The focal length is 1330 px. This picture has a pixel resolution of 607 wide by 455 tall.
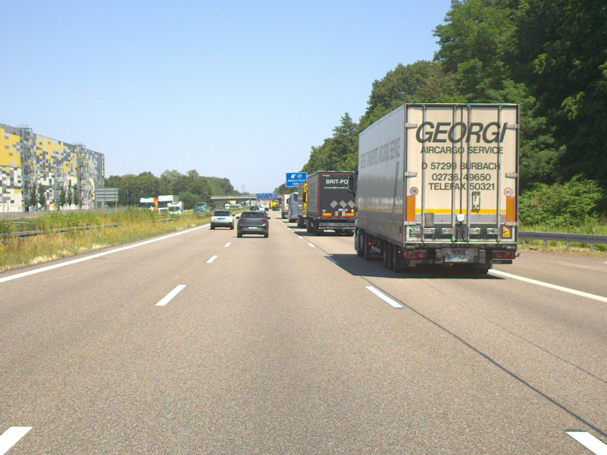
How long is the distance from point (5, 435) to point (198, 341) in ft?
20.6

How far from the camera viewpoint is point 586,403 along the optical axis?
412 inches

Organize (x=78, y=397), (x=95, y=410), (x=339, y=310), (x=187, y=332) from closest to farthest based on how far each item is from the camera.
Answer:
(x=95, y=410)
(x=78, y=397)
(x=187, y=332)
(x=339, y=310)

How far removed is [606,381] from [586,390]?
2.31 feet

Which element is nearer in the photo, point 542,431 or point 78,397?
point 542,431

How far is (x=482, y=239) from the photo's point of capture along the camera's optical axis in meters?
29.2

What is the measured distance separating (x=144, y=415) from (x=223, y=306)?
1074 centimetres

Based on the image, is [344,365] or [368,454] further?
[344,365]

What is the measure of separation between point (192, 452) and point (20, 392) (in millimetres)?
3066

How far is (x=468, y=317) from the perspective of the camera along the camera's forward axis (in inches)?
744

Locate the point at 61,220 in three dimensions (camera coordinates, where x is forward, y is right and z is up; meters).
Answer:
(47.71, -8.72, 0.24)

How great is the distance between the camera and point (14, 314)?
18.4 metres

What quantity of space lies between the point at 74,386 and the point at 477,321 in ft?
26.9

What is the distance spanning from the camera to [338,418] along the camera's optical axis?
954 centimetres

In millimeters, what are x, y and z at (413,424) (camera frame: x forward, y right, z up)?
(9342, 775, -1375)

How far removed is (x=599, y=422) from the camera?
31.5ft

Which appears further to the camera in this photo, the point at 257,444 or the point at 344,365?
the point at 344,365

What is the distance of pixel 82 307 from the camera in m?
19.7

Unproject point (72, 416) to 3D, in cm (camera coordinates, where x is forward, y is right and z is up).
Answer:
(956, -167, -136)

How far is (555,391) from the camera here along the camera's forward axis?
36.8 ft

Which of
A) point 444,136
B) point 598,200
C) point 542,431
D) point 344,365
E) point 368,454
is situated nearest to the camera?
point 368,454

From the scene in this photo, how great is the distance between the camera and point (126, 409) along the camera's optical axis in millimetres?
9972

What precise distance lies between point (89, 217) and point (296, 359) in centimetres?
4594
